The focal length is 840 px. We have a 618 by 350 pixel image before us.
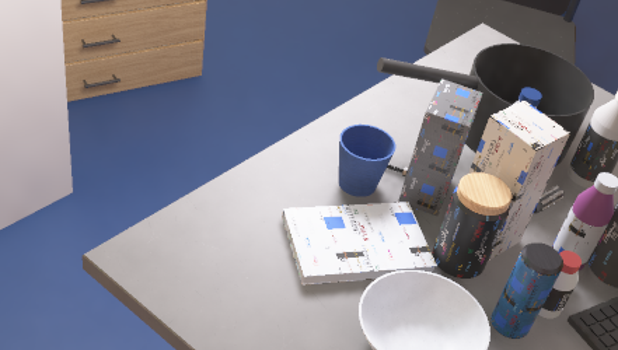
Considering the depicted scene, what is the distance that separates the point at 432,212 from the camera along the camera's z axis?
48.86 inches

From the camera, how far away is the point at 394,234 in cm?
117.4

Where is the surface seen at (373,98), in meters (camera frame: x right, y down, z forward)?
(0.111, -0.130, 1.447)

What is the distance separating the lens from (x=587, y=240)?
3.787ft

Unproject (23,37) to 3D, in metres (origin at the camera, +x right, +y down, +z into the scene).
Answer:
(-0.660, -0.317, 1.989)

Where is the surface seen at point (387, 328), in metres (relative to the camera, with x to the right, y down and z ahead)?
(0.100, 0.195, 1.059)

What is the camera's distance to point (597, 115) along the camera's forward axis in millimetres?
1293

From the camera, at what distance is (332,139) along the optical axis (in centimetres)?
134.5

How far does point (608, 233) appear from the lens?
115.5 centimetres

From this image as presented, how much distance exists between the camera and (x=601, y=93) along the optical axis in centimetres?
157.4

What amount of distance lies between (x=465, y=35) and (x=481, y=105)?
1.199ft

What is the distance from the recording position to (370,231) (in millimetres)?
1171

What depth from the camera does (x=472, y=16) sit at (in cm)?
259.8
